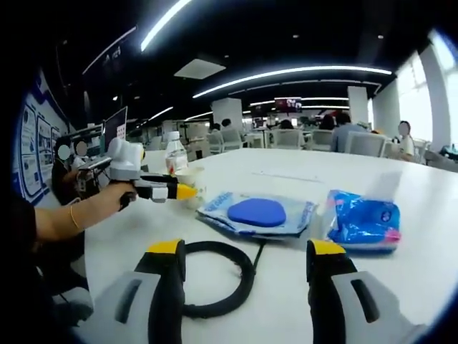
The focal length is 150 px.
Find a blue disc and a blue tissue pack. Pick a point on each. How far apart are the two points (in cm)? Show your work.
Blue disc: pixel (255, 211), depth: about 27.2 cm
Blue tissue pack: pixel (360, 223), depth: about 15.7 cm
Offset in the image plane: about 14.1 cm
Depth offset = 27.2 - 15.7 = 11.5 cm
Distance = sqrt(offset in the image plane^2 + depth offset^2) = sqrt(14.1^2 + 11.5^2) = 18.2 cm
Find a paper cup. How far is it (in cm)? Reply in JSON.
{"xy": [189, 175], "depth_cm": 31.4}
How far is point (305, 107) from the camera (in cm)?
507.0
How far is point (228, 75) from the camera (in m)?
3.96
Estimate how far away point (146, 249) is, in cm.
19.6
